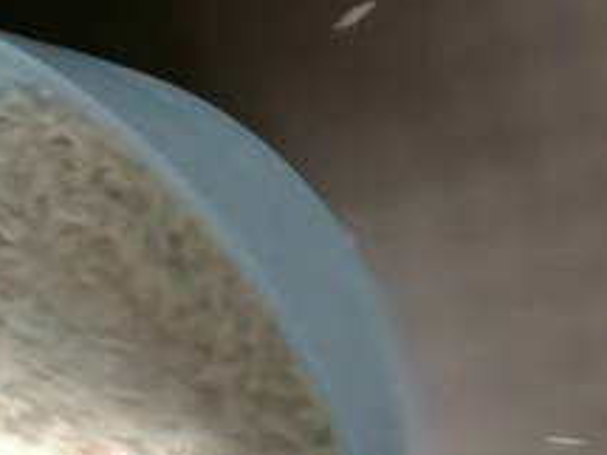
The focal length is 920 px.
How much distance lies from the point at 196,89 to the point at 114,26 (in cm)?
2.0

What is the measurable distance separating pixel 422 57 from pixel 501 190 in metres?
0.034

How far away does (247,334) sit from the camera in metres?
0.122

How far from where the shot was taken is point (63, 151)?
12.6 cm

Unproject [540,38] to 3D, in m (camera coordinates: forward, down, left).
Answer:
(0.197, -0.042, -0.052)

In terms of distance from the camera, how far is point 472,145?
0.199 metres

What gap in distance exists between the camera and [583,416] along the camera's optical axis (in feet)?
0.684

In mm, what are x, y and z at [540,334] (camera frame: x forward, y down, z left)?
(205, 24, -54)

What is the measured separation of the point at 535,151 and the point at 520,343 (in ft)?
0.142

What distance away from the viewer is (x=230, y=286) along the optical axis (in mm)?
122

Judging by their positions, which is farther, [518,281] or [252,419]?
[518,281]

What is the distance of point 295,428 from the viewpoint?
122 millimetres

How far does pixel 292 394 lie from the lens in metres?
0.121

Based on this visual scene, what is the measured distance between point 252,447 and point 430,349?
0.086 metres

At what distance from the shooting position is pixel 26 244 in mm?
131

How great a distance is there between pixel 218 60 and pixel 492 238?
0.071 metres

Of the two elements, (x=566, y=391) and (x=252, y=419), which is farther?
(x=566, y=391)

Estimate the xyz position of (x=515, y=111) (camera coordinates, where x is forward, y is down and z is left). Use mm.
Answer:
(199, -25, -47)

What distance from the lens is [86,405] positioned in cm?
13.3

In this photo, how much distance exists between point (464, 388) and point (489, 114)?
0.202 feet
